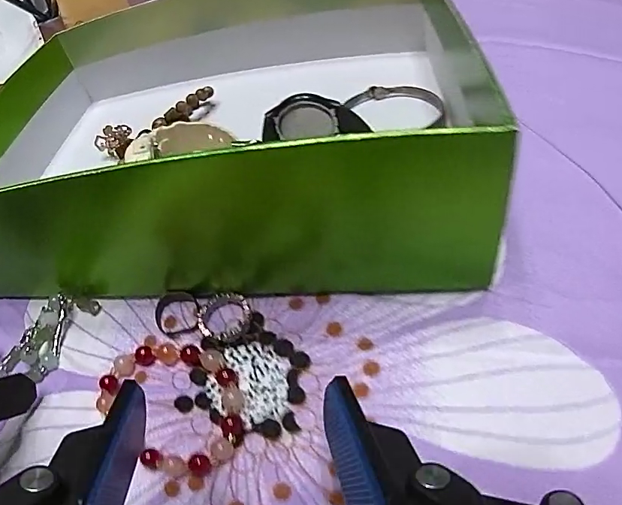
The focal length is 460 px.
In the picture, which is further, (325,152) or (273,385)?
(273,385)

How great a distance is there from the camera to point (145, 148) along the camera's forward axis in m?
0.20

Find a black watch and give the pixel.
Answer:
[305,122]

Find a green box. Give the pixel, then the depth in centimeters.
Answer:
(245, 228), 15.5 centimeters

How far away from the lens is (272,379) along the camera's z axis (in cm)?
16.2

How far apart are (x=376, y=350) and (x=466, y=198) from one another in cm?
6.3

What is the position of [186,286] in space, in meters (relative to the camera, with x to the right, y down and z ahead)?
(-0.051, 0.014, 0.186)

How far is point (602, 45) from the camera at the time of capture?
11.33 inches

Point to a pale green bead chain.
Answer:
(42, 344)

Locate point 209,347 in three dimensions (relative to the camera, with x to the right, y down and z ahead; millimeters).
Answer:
(-39, 37, 175)

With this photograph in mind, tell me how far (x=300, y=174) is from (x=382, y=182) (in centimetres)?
2.4

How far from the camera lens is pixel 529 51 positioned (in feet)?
0.94

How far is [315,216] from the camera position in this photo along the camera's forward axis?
5.84 inches

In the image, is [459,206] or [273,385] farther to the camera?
[273,385]

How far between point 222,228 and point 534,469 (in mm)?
132

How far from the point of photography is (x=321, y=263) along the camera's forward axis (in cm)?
16.7

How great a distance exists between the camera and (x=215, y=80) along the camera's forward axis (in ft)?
1.04

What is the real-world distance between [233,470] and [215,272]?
0.07 m

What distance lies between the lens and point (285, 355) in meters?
0.17
